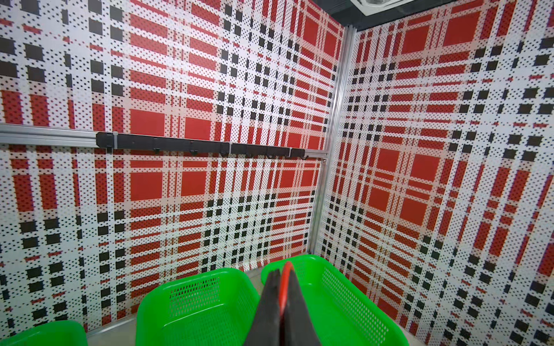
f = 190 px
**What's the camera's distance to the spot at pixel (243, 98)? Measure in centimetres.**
59.6 cm

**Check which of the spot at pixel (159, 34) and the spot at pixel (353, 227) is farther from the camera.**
the spot at pixel (353, 227)

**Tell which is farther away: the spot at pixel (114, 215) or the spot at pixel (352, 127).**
the spot at pixel (352, 127)

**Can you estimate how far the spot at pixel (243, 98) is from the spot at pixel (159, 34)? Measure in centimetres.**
23.9 cm

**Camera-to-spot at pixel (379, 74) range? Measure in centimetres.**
72.7 cm

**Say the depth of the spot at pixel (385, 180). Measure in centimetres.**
71.7 cm

